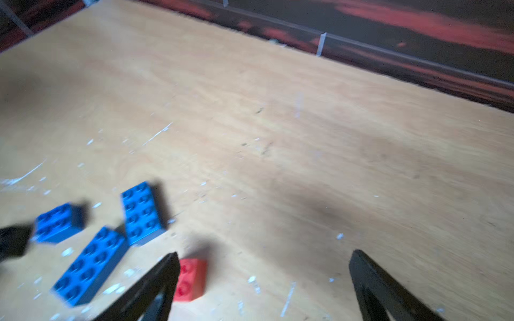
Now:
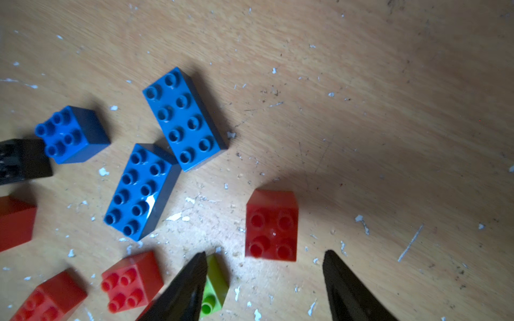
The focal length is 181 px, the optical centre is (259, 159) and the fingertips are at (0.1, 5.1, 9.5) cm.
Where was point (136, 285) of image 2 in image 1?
out of view
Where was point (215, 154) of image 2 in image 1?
[156, 232]
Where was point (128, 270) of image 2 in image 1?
out of view
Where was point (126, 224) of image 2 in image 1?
[70, 290]
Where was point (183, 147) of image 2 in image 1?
[135, 227]
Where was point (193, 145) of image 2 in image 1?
[142, 225]
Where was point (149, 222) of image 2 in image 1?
[89, 289]
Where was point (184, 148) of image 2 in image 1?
[136, 227]
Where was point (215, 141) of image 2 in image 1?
[158, 222]
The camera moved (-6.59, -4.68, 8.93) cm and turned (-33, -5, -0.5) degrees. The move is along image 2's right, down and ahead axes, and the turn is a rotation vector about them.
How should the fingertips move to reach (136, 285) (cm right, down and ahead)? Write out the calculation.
Same point in image 1: out of view, so can't triangulate
Depth by eye ≈ 14.0 cm
Right of the camera ≈ -9.6 cm
Down from the camera ≈ 9.2 cm
Offset = (right, down, depth) - fingertips = (-9.6, 9.2, 14.0) - (0.1, 5.1, 9.5) = (-9.7, 4.1, 4.5) cm
Between the fingers? no
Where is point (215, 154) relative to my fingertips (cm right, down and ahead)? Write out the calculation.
Same point in image 1: (156, 232)
Lens distortion: small, but non-square pixels can throw off triangulation
Depth by eye ≈ 13.0 cm
Right of the camera = (x - centre x) · depth / focal length = (215 - 259) · 13.0 / 181 = -3.2 cm
Down from the camera = (y - centre y) · depth / focal length = (154 - 159) · 13.0 / 181 = -0.4 cm
Offset = (right, down, depth) - fingertips = (-3.2, -0.4, 13.0) - (0.1, 5.1, 9.5) = (-3.3, -5.5, 3.5) cm
Between the fingers? no
